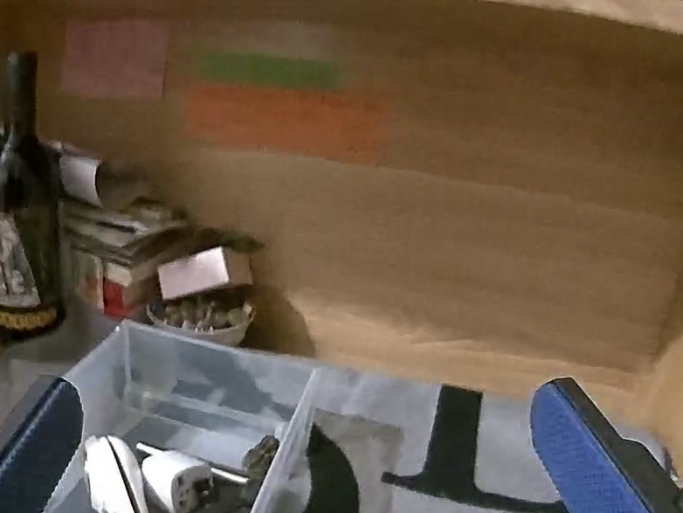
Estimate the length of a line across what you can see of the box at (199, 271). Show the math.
Physical size ≈ 9.2 cm
Opposite edges: (159, 280), (249, 262)
Apparent size = √((249 − 159)² + (280 − 262)²) = 92 px
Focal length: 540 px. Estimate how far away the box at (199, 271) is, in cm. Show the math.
Depth = focal length × physical size ÷ apparent size = 540 × 9.2 ÷ 92 = 54.0 cm
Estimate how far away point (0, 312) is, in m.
0.43
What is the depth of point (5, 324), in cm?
43.5
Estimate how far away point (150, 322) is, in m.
0.51
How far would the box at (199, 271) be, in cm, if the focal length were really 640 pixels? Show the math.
Depth = focal length × physical size ÷ apparent size = 640 × 9.2 ÷ 92 = 64.0 cm
